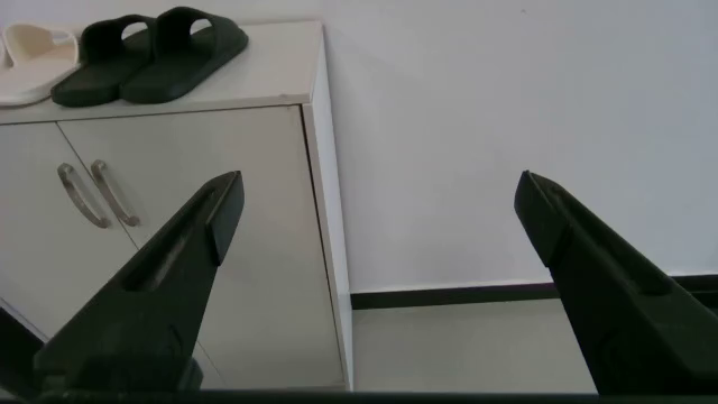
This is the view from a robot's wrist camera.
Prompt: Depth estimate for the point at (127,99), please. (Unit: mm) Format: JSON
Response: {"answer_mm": 333}

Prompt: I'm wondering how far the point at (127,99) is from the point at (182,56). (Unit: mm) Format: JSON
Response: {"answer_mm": 76}

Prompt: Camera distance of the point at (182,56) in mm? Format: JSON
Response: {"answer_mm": 376}

